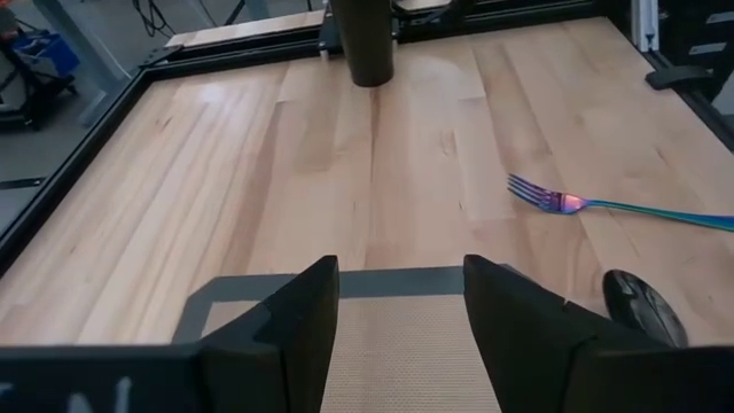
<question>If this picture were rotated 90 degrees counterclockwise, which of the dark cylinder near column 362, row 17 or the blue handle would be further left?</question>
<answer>the dark cylinder</answer>
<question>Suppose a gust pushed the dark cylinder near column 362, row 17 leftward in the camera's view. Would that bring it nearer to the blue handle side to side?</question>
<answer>no</answer>
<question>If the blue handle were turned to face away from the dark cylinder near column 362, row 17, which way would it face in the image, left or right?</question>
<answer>right</answer>
